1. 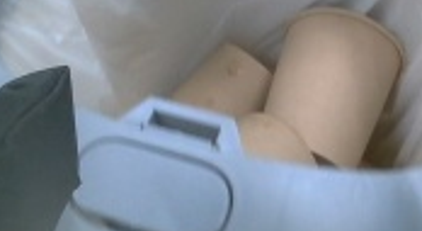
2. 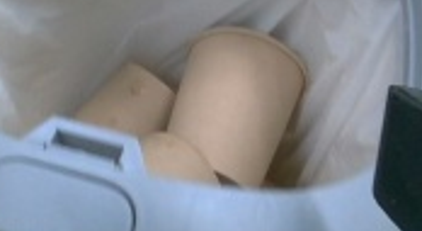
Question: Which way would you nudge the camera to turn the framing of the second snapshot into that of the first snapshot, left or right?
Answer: left

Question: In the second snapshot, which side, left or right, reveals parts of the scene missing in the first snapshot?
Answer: right

